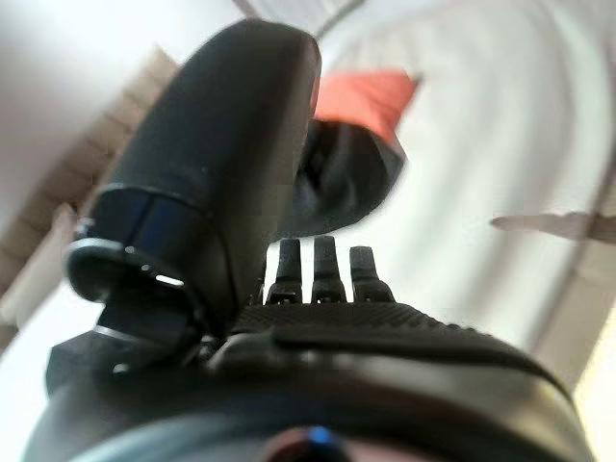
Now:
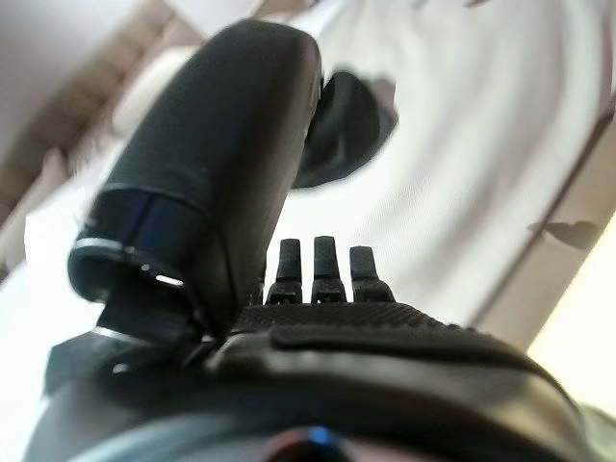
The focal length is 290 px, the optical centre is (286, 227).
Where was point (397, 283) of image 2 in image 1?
hidden
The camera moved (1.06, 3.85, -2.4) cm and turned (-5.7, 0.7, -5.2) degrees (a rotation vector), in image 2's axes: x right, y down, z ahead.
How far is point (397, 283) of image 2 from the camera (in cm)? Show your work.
In image 1: hidden, so can't triangulate
Depth ≈ 38.8 cm
